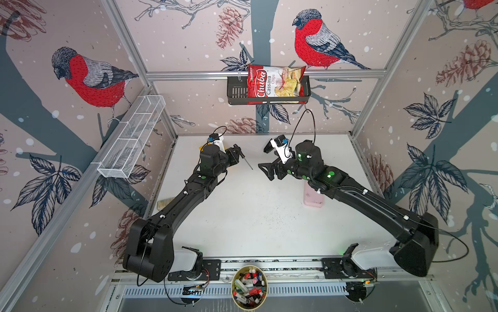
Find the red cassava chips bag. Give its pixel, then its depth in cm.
(277, 81), 88.5 cm
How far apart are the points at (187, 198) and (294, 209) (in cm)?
55.9
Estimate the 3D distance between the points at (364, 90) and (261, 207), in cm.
84.8
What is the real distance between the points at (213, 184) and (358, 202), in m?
0.430
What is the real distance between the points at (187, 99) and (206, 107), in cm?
11.6
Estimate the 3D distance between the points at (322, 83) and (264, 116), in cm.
38.0
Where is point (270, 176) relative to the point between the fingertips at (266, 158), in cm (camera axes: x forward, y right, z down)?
-8.5, 0.6, 5.7
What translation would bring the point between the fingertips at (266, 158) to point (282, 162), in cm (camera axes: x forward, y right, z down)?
-9.6, 4.7, 0.7
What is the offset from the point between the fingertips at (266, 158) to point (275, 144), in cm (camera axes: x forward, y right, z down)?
-9.8, 2.4, -5.4
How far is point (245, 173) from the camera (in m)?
0.855
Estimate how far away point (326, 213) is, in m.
0.890
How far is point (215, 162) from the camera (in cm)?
64.9
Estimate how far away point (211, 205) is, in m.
0.891
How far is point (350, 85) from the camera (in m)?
1.024
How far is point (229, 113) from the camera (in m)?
1.149
